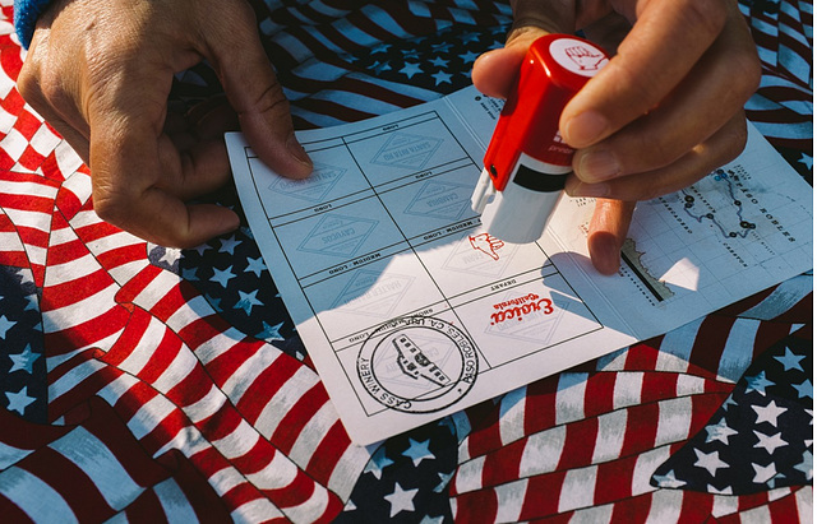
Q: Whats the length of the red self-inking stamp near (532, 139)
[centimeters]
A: 6.6 centimetres.
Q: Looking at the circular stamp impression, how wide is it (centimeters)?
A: 4.2 centimetres.
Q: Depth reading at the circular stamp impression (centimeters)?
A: 27.9 centimetres.
